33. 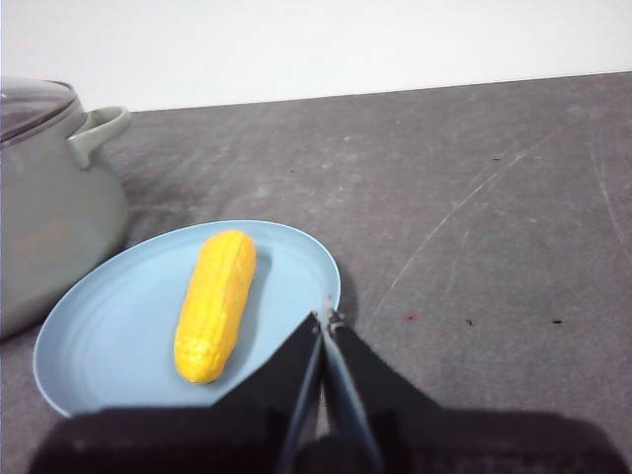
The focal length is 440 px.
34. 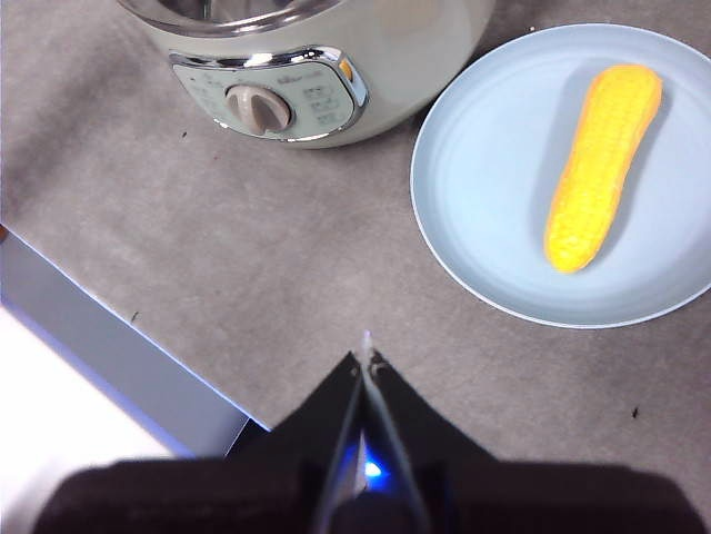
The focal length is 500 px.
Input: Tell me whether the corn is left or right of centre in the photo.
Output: Right.
